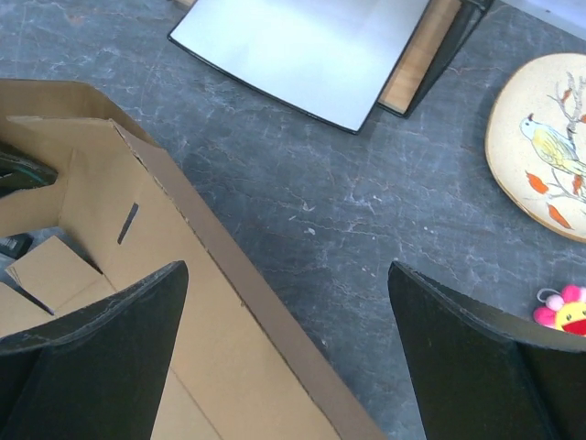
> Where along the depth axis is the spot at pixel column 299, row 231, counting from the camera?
36.0 cm
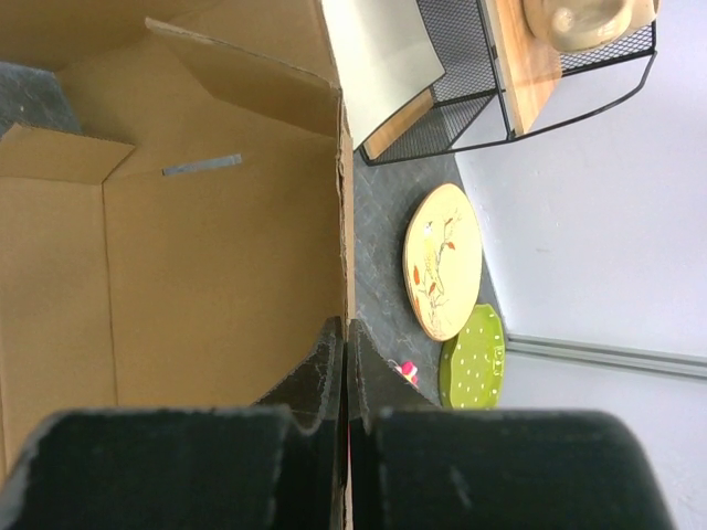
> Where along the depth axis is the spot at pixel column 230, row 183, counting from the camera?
21.5 cm
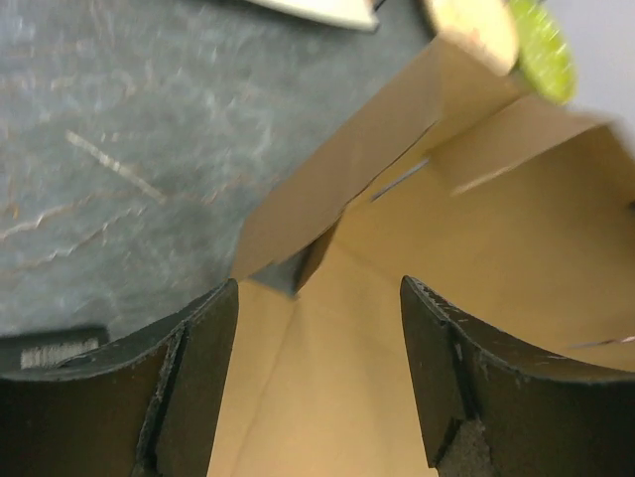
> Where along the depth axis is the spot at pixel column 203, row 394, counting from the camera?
10.8 cm
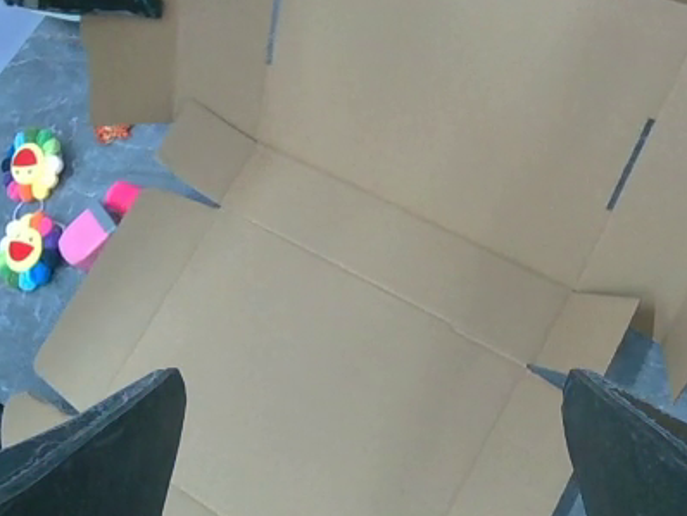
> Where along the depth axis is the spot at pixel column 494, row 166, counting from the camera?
42.5 cm
